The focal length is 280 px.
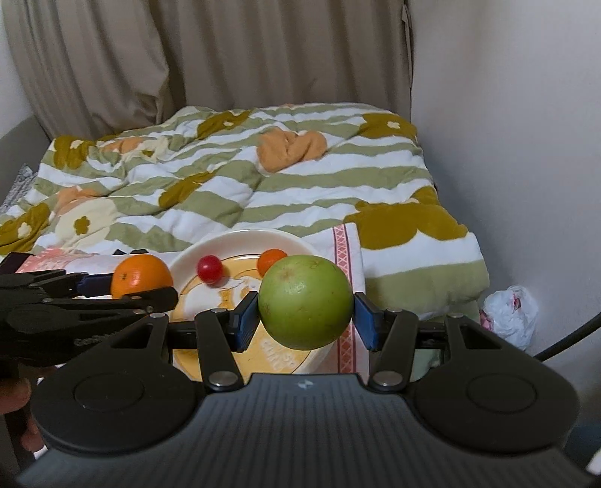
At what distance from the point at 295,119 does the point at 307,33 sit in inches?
17.41

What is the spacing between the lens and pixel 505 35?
1.270 ft

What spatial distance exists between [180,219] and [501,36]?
886 millimetres

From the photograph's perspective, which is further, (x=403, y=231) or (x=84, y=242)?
(x=84, y=242)

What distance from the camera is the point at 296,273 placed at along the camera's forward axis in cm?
12.1

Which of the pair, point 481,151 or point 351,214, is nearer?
point 351,214

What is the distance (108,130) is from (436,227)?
1.589 meters

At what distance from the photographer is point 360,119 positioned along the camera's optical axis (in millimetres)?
945

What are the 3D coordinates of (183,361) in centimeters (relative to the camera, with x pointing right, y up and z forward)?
(-11.2, -12.1, 22.2)

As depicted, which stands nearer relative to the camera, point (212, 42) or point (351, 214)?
point (351, 214)

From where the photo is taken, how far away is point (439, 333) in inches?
3.24

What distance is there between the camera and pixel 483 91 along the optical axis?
557mm

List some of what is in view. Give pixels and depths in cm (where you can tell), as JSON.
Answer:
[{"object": "large orange", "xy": [141, 280], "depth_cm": 18.6}, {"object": "wall", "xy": [507, 131], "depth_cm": 50.4}, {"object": "small orange", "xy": [271, 259]}, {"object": "white plastic bag", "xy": [511, 315], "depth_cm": 47.5}, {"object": "green apple", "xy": [305, 301], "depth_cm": 11.3}, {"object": "red cherry tomato", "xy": [209, 268], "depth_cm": 29.2}]

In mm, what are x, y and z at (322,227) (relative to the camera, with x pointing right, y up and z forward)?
(36, 6, 535)

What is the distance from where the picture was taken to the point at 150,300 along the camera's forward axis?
17.0cm

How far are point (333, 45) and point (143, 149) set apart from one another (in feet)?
3.076

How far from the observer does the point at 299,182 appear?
756 millimetres

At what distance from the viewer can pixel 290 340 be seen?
4.61 inches
